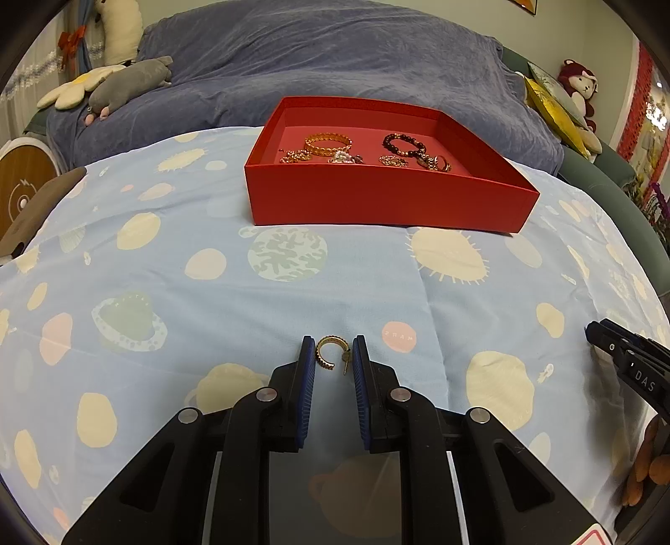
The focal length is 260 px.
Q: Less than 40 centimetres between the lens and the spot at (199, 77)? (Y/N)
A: N
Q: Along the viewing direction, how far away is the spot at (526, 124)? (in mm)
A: approximately 754 millimetres
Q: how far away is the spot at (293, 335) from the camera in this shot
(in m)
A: approximately 0.132 metres
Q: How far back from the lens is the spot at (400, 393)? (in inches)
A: approximately 2.9 inches
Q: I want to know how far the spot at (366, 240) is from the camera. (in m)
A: approximately 0.182 metres
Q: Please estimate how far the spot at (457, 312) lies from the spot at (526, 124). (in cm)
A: approximately 120.4 centimetres
